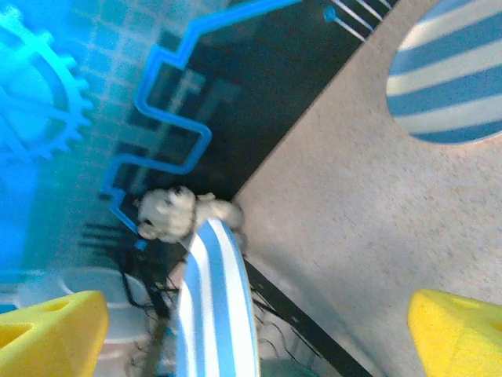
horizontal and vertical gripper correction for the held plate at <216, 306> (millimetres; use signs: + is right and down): -26, +91
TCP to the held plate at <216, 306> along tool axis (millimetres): 85
